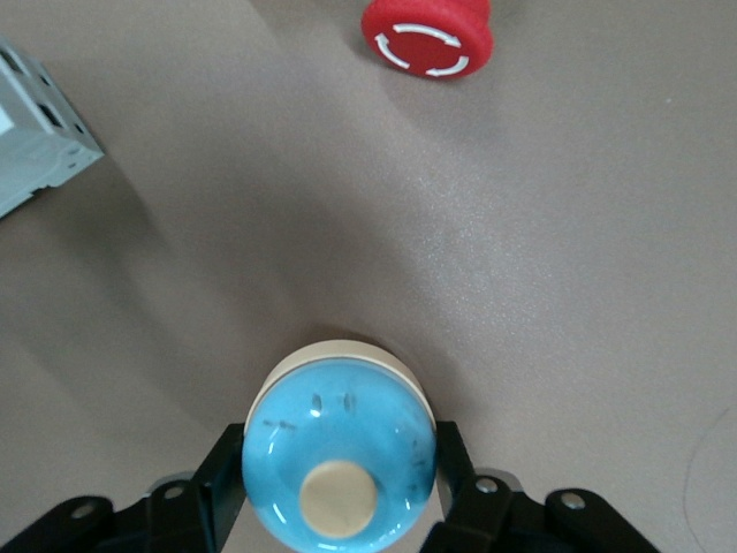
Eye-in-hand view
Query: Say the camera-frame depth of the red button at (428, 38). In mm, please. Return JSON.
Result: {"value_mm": 126}
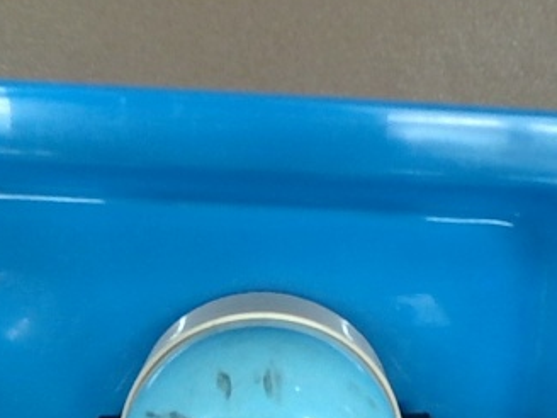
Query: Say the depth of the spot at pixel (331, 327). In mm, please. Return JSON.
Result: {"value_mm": 141}
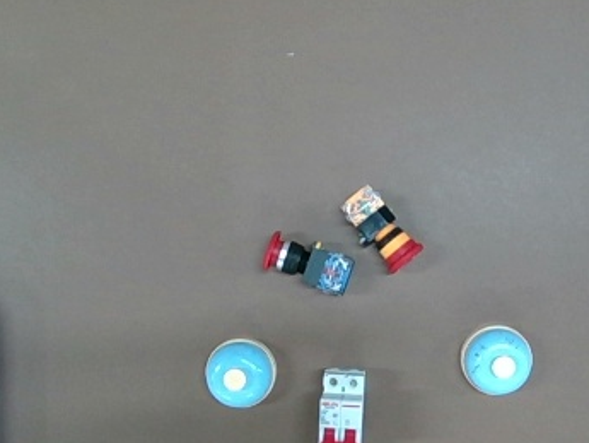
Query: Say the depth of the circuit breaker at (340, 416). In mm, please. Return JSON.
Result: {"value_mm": 542}
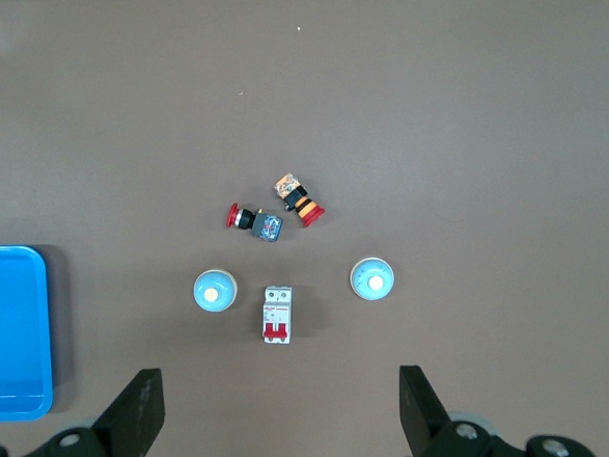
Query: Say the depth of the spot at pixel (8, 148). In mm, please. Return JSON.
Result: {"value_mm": 608}
